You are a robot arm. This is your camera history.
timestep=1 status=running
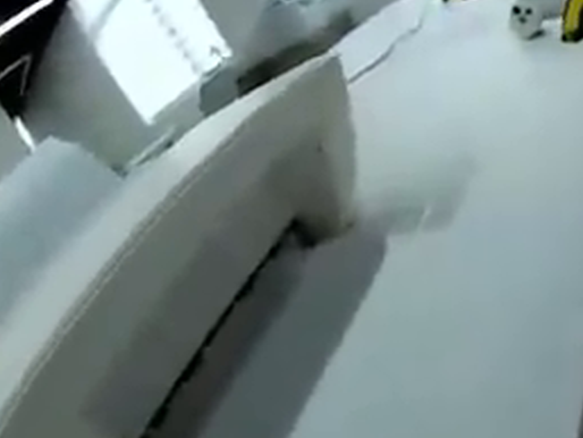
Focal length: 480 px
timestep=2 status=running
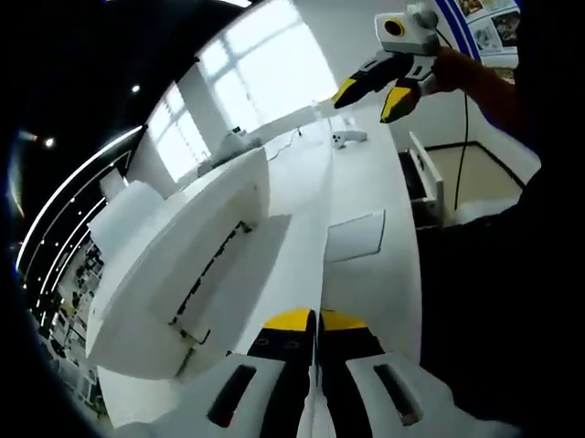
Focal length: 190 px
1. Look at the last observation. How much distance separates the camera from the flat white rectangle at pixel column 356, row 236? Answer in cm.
roughly 19.0 cm
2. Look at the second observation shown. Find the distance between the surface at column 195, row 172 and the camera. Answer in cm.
roughly 330.4 cm
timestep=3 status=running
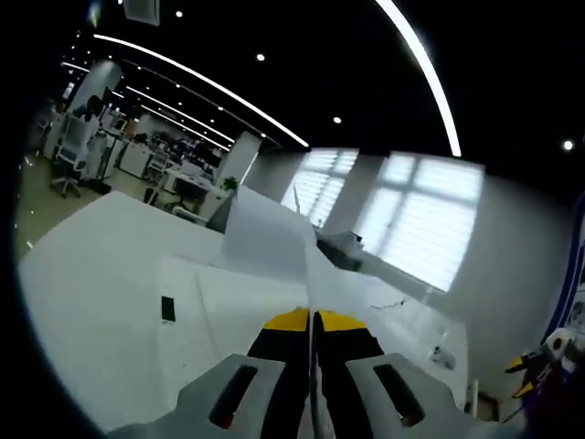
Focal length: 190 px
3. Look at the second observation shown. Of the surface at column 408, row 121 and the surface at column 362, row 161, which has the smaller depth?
the surface at column 362, row 161
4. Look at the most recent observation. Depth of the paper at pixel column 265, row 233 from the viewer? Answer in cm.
roughly 35.4 cm
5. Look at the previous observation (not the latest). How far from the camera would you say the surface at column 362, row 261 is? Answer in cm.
roughly 22.3 cm
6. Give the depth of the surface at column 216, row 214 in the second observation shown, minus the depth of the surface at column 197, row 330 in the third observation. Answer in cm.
10.9 cm
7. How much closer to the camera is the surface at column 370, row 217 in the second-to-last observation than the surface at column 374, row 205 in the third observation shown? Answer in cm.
271.0 cm
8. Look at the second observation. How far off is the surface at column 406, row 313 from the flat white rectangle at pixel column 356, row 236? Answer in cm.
roughly 9.3 cm
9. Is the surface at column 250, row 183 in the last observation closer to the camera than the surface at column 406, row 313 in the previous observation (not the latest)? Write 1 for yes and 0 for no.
0
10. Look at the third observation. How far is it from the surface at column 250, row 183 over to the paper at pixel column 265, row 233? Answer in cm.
roughly 636.6 cm
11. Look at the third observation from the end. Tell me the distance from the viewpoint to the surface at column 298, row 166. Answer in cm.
roughly 38.0 cm
